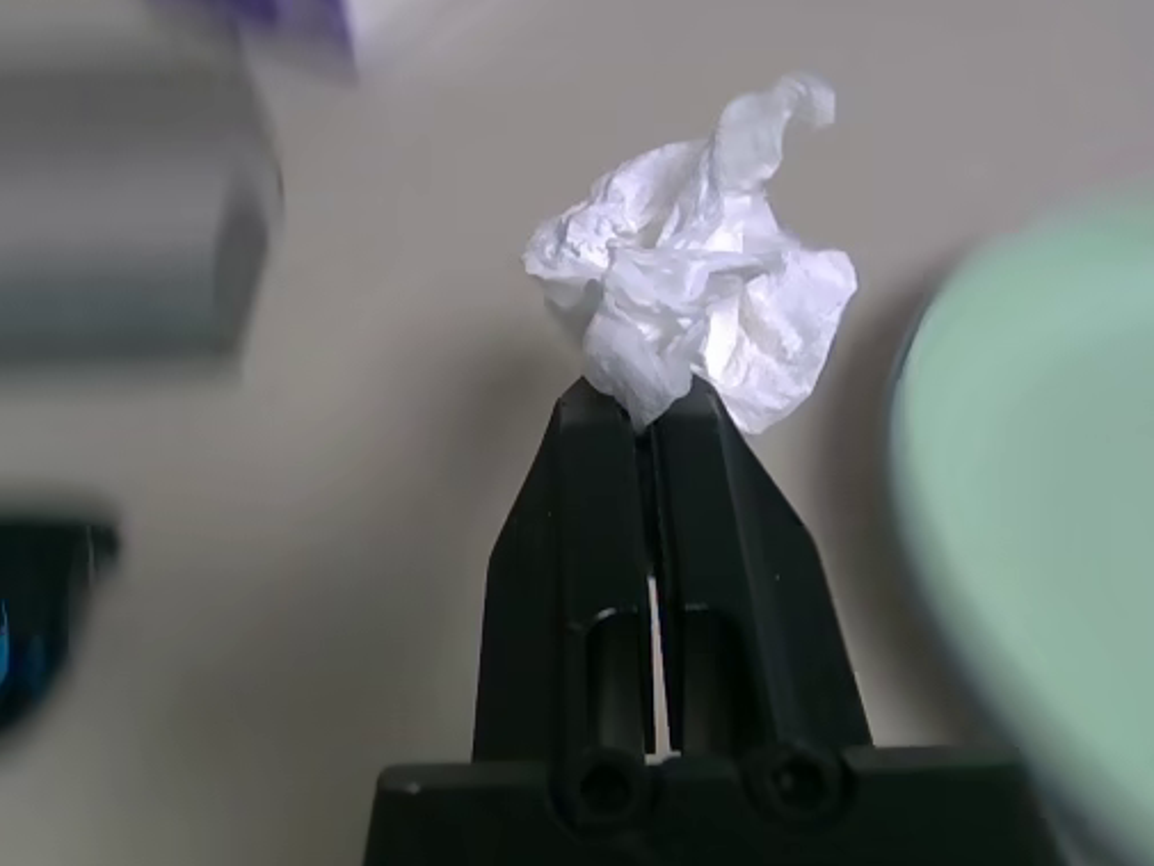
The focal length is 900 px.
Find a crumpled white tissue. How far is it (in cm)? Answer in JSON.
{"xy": [695, 275], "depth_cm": 12.9}
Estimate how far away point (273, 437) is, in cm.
22.4
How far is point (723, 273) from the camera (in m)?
0.13
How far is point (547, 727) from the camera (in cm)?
7.7
